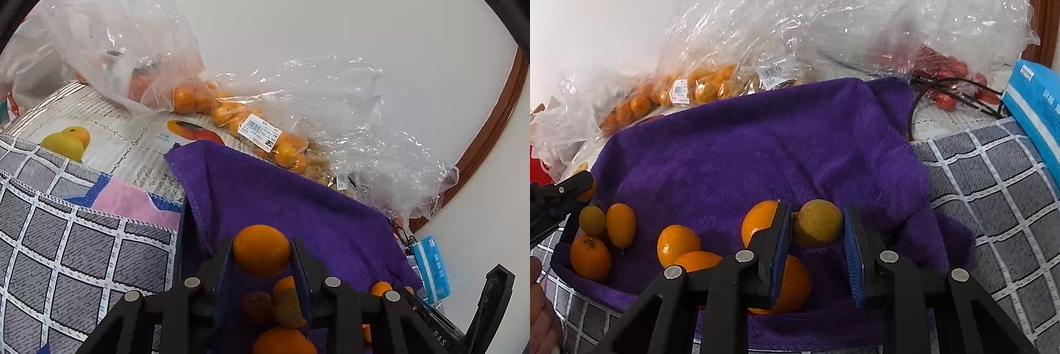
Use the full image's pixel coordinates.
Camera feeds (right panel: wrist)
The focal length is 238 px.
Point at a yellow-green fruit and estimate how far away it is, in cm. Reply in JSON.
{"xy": [818, 223], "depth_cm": 10.9}
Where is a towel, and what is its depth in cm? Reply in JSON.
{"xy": [755, 155], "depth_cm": 21.2}
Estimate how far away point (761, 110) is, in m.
0.24
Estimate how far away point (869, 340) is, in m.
0.09
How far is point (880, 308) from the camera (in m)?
0.07
